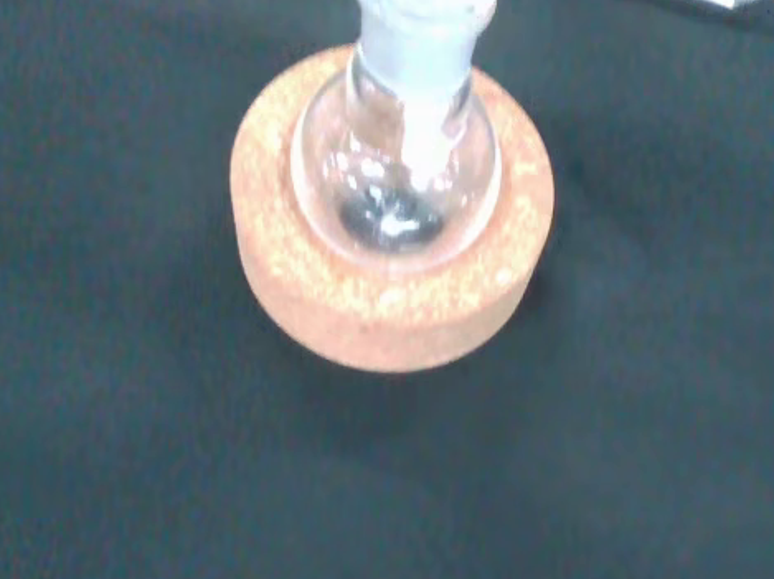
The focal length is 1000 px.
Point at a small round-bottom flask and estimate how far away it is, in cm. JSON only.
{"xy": [395, 147], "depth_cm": 22.2}
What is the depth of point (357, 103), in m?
0.216
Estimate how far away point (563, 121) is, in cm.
29.4
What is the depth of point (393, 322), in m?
0.232
